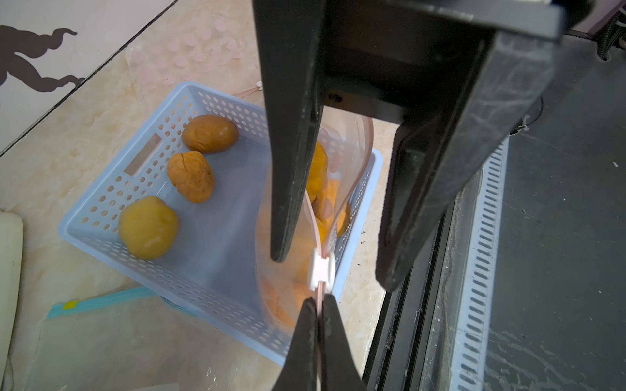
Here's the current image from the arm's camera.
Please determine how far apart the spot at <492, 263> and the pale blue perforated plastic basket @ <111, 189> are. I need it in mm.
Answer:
544 mm
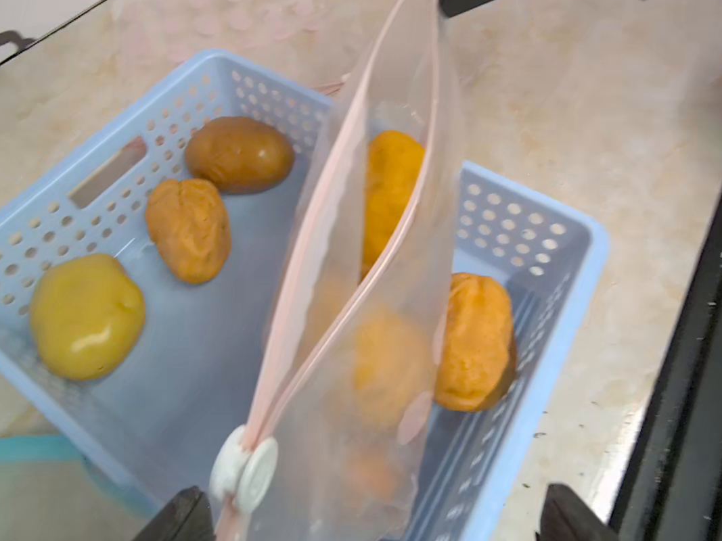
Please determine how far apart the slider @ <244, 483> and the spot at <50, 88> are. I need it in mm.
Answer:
540 mm
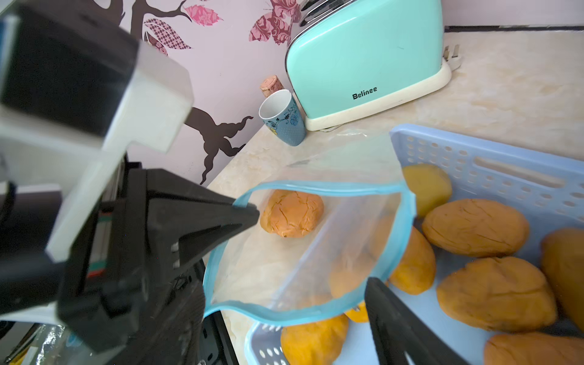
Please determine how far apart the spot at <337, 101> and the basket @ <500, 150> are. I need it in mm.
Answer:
251 mm
